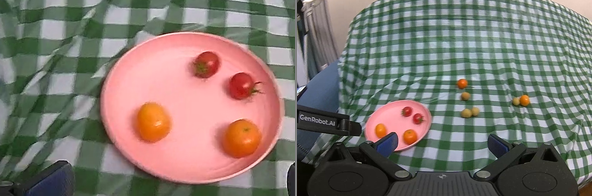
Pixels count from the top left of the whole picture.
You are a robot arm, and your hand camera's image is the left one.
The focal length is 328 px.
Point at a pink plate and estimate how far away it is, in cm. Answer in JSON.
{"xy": [192, 157], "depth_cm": 33.3}
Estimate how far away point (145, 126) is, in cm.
32.6
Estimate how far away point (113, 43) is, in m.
0.425
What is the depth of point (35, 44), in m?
0.402
